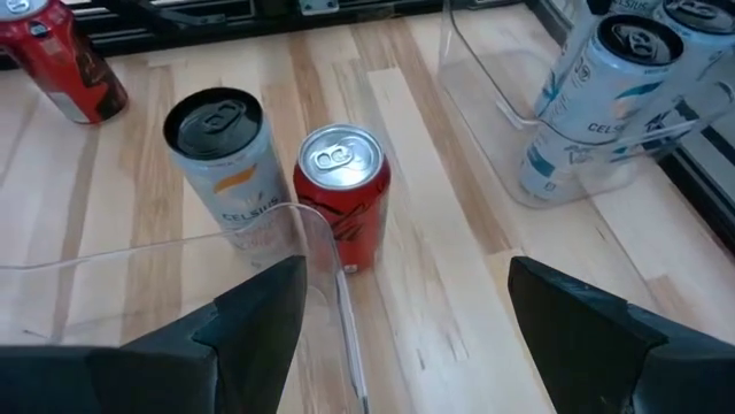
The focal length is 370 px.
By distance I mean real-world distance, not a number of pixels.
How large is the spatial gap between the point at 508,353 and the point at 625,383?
0.835 feet

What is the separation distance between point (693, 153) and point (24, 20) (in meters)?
0.646

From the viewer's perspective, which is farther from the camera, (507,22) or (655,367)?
(507,22)

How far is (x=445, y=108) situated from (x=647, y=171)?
0.227 metres

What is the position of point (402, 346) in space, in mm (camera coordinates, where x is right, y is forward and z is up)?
(23, 297, -109)

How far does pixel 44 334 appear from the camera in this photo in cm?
29.7

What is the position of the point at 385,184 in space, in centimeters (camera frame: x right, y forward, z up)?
(0.8, 24.4, 1.6)

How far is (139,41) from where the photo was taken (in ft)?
1.571

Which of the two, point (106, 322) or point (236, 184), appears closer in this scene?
point (236, 184)

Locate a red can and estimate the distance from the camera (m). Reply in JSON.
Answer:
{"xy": [342, 189], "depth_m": 0.226}

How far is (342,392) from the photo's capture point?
279mm

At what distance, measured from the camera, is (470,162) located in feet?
1.303

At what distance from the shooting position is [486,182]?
384 millimetres

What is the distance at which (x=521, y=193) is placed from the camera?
1.228ft

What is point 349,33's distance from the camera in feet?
1.698

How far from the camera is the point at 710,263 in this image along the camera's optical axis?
339 millimetres

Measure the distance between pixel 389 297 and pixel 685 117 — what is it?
0.287 metres

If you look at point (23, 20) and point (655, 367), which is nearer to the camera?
point (655, 367)
